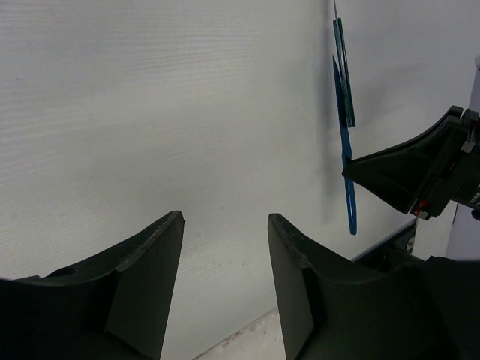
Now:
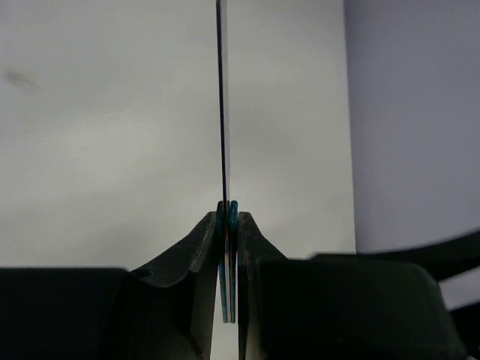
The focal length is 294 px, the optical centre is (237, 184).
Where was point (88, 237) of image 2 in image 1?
[210, 124]
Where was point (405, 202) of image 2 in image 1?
out of view
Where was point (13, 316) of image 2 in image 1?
on the gripper
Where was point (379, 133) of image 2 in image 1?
out of view
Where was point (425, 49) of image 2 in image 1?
out of view
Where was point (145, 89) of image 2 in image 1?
out of view
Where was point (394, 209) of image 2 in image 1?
out of view
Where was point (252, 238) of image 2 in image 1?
on the gripper
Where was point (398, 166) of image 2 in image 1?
out of view
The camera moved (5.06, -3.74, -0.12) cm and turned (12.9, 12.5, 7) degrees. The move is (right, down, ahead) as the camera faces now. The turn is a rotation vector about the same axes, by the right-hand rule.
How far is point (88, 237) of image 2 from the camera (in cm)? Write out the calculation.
Match in image 1: (210, 124)
Lens distortion: small
Without the rotation = (210, 124) rotated by (-12.9, -12.5, -7) degrees = (141, 198)
Parallax in x = 141 - 88 = 53 px
Pixels from centre = 141 - 237 = -96 px
Depth = (focal length · move right - pixels from centre · move ahead) / parallax = (294 · 5.06 - (-96) · (-0.12)) / 53 = (1487.64 - 11.52) / 53 = 1476.12 / 53 = 27.9 cm
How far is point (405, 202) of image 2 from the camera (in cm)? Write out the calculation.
Match in image 1: out of view, so can't triangulate
Depth by eye ≈ 67.6 cm
